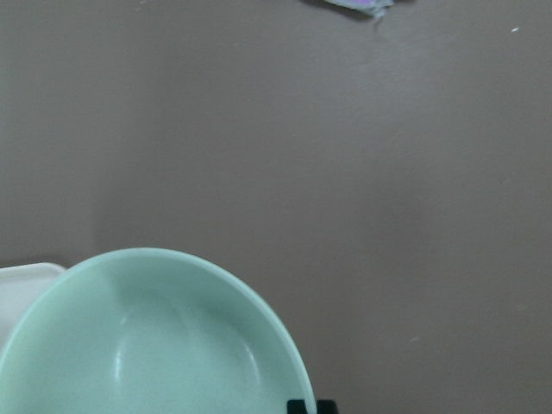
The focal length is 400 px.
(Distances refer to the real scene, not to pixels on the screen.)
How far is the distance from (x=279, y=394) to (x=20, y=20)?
41.9 centimetres

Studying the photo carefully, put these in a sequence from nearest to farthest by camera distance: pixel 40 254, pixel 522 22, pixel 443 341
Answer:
pixel 443 341, pixel 522 22, pixel 40 254

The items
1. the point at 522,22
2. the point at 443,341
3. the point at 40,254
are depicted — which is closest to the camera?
the point at 443,341

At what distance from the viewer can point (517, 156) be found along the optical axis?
29.7cm

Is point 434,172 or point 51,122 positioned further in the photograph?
point 51,122

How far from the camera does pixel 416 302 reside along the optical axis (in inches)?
11.60

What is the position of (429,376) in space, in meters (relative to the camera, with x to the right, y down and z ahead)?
(0.109, 0.123, 0.286)

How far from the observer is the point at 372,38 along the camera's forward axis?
1.075 ft

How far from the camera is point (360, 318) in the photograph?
11.79 inches

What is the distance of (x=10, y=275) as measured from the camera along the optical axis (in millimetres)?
348

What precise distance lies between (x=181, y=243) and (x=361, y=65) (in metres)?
0.21

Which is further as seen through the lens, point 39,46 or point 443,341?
point 39,46

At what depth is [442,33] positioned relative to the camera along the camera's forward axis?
0.32 meters

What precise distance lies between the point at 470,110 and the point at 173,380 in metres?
0.28

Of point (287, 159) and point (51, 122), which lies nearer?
point (287, 159)

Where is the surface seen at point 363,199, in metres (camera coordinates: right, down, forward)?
(0.067, -0.005, 0.311)

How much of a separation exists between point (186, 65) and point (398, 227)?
22.7cm

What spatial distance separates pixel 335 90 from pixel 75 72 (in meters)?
0.24

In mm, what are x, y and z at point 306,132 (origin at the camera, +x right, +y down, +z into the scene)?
(24, -60, 326)

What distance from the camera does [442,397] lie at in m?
0.28

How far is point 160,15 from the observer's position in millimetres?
363

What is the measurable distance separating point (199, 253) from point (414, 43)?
0.798 feet

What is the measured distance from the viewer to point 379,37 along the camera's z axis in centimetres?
32.7
